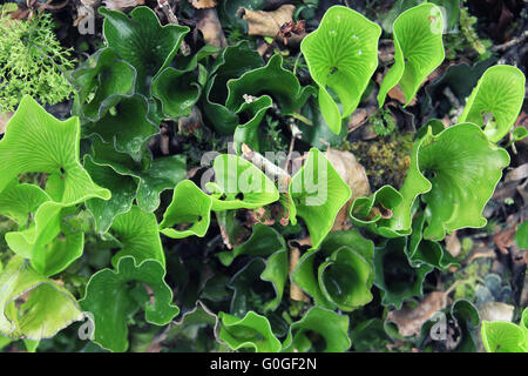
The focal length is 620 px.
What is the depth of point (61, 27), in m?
0.436
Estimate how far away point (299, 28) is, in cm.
43.0
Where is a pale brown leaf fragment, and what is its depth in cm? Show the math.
Position in the image: (351, 180)
Edge pixels: (347, 152), (349, 227)
Size in pixels = √((349 − 347)² + (227 − 152)²) = 75 px
Real size ≈ 5.2 cm
Distance from the camera = focal length × real size ÷ size in pixels = 620 × 5.2 ÷ 75 = 43.0 cm
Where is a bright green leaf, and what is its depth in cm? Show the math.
Position in the image: (342, 60)
Edge pixels: (333, 132), (346, 7)
Size in pixels = √((346 − 333)² + (132 − 7)²) = 126 px
Real size ≈ 7.7 cm
Distance from the camera = focal length × real size ÷ size in pixels = 620 × 7.7 ÷ 126 = 37.9 cm
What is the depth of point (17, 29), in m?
0.413
